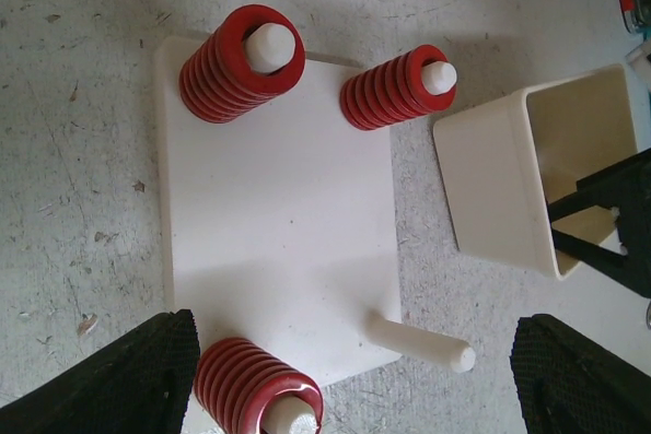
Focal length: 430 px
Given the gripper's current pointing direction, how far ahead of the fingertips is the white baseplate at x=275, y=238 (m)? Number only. 0.097
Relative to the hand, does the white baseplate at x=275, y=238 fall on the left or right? left
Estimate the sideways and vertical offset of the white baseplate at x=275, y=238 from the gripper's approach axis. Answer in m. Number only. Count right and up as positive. -0.040, -0.035
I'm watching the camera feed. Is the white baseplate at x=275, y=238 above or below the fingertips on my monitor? above
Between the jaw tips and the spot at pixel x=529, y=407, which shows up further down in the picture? the spot at pixel x=529, y=407
